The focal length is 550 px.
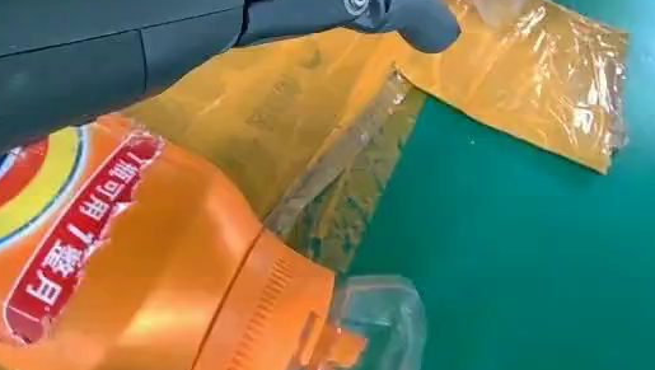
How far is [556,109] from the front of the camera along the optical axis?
0.924ft

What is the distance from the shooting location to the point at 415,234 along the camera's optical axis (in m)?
0.235

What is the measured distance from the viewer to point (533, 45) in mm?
304

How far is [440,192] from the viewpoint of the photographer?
0.815 feet

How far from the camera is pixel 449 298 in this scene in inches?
8.72

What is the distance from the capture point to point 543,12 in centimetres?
32.2

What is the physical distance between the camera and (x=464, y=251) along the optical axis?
0.235 m

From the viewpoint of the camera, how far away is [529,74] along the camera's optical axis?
291mm

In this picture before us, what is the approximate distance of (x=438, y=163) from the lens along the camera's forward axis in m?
0.257

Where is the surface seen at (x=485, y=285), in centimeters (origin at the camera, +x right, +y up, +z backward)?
(6.4, -4.1, -22.8)
